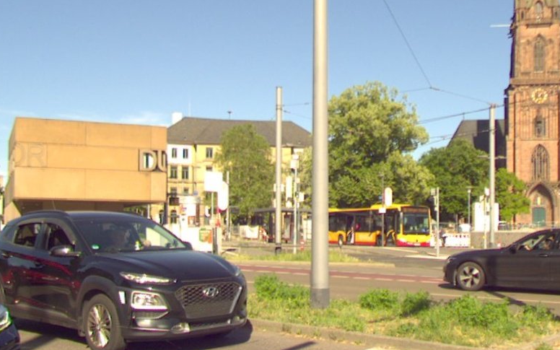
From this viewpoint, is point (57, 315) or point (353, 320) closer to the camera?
point (57, 315)

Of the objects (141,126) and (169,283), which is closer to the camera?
(169,283)

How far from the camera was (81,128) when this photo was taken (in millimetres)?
44122

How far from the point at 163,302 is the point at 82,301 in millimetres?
1064

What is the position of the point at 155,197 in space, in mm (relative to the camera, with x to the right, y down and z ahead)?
(-7917, 1387, 45534)

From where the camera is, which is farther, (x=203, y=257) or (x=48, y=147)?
(x=48, y=147)

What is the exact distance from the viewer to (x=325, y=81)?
11.5 meters

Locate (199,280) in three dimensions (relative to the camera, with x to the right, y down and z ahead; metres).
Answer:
(-0.87, 1.10, 7.67)

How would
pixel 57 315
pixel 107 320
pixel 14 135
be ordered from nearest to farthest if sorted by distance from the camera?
pixel 107 320 → pixel 57 315 → pixel 14 135

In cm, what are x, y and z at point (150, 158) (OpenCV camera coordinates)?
(-827, -98, 4592)

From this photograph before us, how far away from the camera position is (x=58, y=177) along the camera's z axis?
43.4m

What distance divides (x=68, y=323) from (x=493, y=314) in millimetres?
5145

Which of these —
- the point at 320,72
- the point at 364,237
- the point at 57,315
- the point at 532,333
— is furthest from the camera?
the point at 364,237

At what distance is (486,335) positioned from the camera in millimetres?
8417

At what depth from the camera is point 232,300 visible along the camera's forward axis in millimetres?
7906

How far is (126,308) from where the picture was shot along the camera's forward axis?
7.35 meters

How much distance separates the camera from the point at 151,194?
45457 millimetres

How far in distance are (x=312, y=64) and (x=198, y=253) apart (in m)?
4.23

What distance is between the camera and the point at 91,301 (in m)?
7.83

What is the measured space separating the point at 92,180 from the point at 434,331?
3810cm

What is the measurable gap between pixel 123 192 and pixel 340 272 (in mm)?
24945

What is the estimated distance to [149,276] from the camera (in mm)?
7507

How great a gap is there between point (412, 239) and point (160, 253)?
40686 mm
